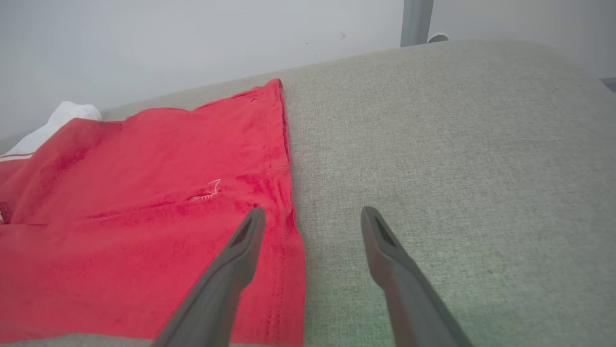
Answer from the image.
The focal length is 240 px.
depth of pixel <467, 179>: 161mm
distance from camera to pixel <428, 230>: 145mm
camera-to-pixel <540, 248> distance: 125mm
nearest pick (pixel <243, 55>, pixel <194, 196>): pixel <194, 196>
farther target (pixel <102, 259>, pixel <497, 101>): pixel <497, 101>
